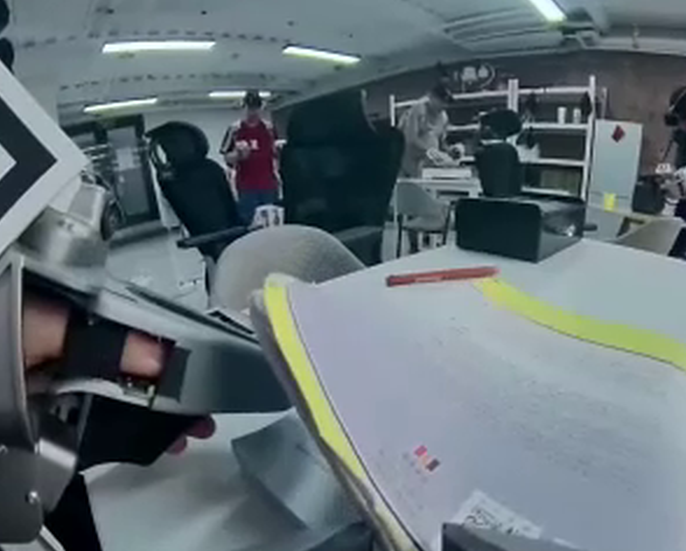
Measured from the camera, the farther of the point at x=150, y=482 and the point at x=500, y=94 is the point at x=500, y=94.
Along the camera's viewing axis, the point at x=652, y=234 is 106.1 cm out.
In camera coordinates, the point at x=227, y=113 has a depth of 580.6 cm.
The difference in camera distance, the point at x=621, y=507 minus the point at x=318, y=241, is -65.3 cm.
